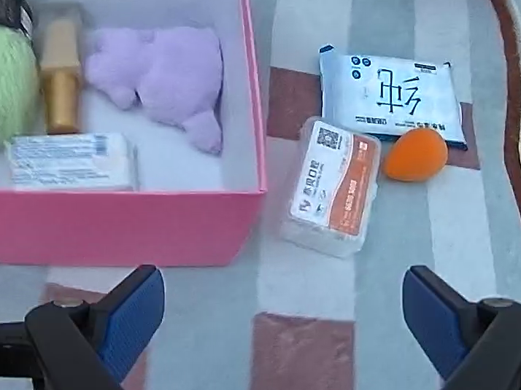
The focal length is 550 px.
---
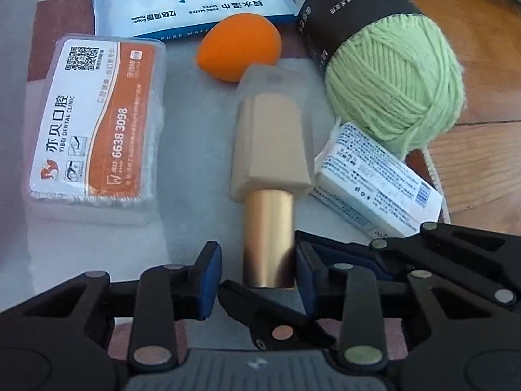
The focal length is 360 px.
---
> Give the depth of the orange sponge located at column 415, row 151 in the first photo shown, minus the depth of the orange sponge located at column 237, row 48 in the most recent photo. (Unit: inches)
8.7 in
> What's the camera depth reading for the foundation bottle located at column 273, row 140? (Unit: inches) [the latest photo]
6.6 in
